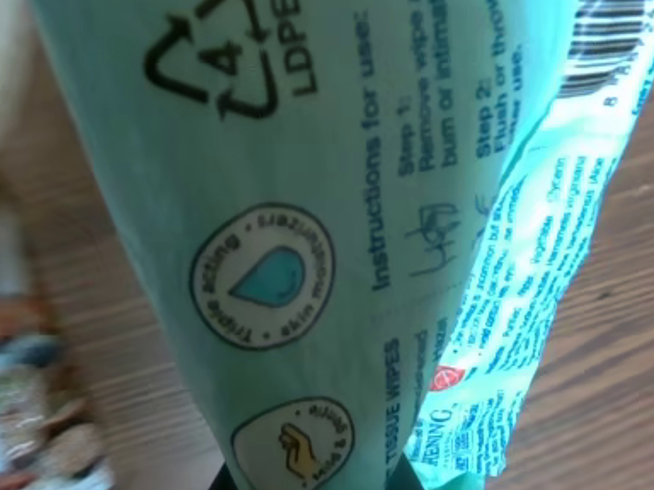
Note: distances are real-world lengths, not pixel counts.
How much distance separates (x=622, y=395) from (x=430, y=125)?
0.184 metres

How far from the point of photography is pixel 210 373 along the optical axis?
6.1 centimetres

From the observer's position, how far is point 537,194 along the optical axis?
4.24 inches

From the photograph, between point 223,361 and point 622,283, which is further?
point 622,283

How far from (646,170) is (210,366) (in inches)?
6.33

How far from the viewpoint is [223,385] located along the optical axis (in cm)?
6.1

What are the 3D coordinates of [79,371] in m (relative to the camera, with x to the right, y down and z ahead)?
(-0.075, 0.039, 0.165)

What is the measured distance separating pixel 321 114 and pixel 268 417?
3.4 centimetres

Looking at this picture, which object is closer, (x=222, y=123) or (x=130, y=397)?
(x=222, y=123)

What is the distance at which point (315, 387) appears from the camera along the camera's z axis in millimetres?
62

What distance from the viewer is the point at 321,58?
0.055m

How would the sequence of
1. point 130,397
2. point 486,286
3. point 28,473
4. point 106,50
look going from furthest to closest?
point 130,397 > point 28,473 > point 486,286 > point 106,50

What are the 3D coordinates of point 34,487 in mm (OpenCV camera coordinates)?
(-83, 69, 153)

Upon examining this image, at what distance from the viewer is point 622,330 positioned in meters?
0.192

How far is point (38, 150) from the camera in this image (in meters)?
0.141

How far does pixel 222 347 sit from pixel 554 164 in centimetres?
7.7

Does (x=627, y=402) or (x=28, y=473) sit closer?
(x=28, y=473)

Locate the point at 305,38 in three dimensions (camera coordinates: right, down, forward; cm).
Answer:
(-0.2, -2.0, 5.4)

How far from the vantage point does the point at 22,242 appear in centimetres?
14.8

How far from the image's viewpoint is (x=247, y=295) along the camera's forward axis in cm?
5.9

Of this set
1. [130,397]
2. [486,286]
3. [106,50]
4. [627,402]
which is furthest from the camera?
[627,402]

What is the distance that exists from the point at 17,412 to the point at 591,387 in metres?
0.185

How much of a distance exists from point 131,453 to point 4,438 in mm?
48
